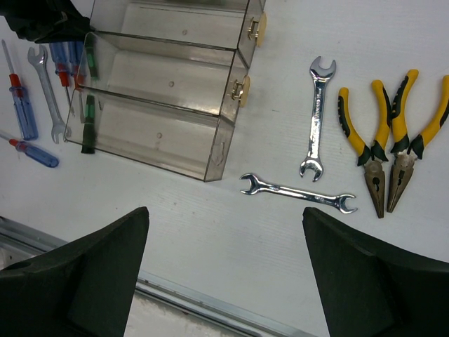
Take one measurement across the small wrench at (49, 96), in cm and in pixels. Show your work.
True size ~ 14.8 cm
Opposite edges: (37, 54), (61, 133)
Apparent size = sqrt((61 - 37)**2 + (133 - 54)**2) = 83 px
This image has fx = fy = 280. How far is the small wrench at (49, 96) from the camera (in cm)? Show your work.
Depth = focal length * true size / apparent size = 280 * 14.8 / 83 = 49.9 cm
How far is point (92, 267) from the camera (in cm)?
8.8
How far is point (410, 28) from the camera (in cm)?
31.9
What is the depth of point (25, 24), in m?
0.359
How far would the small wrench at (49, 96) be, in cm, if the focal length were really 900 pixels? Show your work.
Depth = focal length * true size / apparent size = 900 * 14.8 / 83 = 160.5 cm
